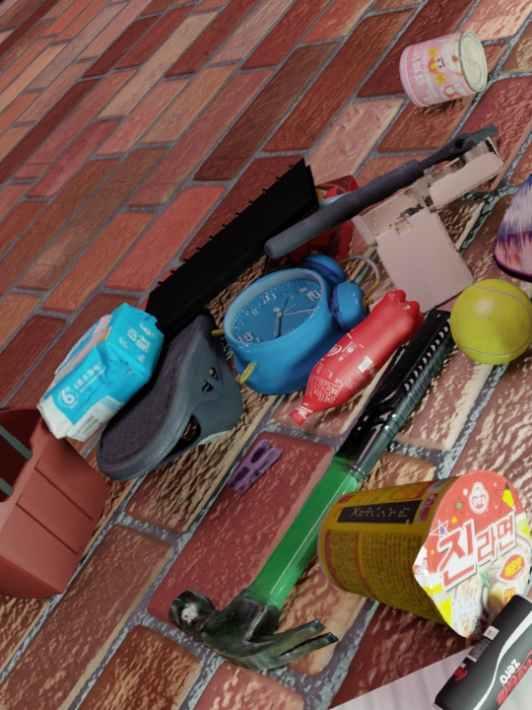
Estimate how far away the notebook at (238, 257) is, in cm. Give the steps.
Edges: (156, 318), (313, 179)
Real size ≈ 21.5 cm
Apparent size = √((313 - 156)² + (318 - 179)²) = 210 px
Focal length ≈ 900 px
Depth = focal length · real size / apparent size = 900 · 21.5 / 210 = 92.1 cm
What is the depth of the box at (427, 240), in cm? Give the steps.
Edges: (367, 244), (501, 159)
Real size ≈ 14.1 cm
Apparent size = √((501 - 367)² + (244 - 159)²) = 159 px
Depth = focal length · real size / apparent size = 900 · 14.1 / 159 = 79.8 cm
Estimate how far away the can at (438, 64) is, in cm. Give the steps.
Edges: (400, 80), (485, 58)
Real size ≈ 9.6 cm
Apparent size = √((485 - 400)² + (80 - 58)²) = 88 px
Depth = focal length · real size / apparent size = 900 · 9.6 / 88 = 98.2 cm
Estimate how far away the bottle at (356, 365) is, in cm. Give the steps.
Edges: (413, 300), (295, 423)
Real size ≈ 14.2 cm
Apparent size = √((413 - 295)² + (423 - 300)²) = 170 px
Depth = focal length · real size / apparent size = 900 · 14.2 / 170 = 75.2 cm
